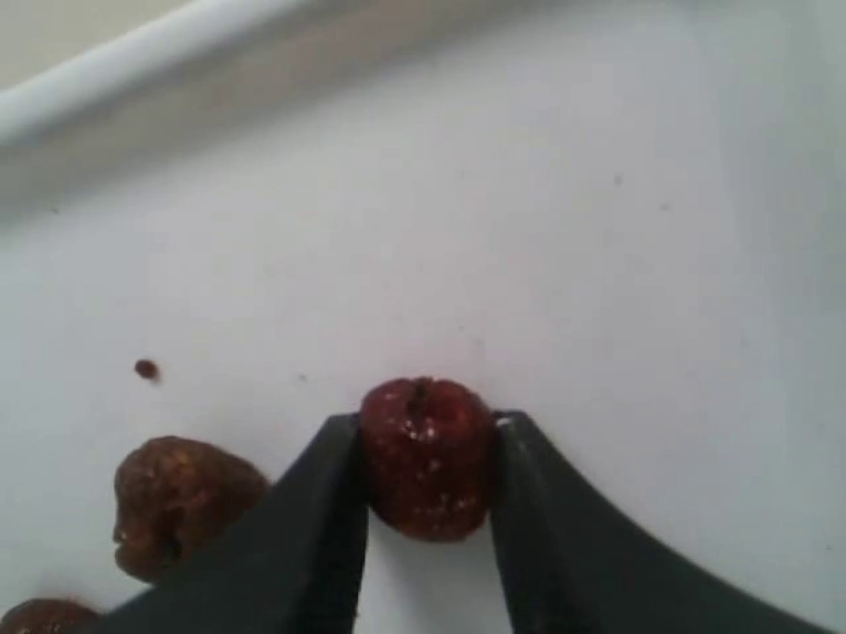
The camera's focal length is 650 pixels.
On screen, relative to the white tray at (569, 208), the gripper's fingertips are lower.
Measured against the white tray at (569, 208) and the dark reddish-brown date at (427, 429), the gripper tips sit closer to the dark reddish-brown date.
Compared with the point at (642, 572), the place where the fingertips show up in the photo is higher.
